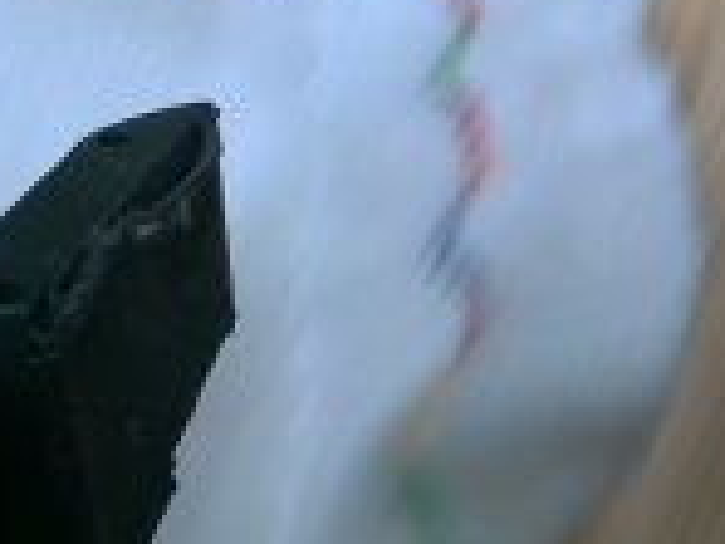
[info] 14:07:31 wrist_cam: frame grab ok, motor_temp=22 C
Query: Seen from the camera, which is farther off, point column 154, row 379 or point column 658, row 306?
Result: point column 658, row 306
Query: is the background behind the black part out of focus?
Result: yes, it's pretty blurry.
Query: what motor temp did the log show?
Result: 22 c
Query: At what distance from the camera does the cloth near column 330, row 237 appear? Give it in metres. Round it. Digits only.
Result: 0.14
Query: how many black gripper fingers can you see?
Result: there's just one, on the left side.
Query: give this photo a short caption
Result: dark gripper tip over pale stitched fabric
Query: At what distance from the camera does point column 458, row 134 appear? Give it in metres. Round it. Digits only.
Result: 0.15
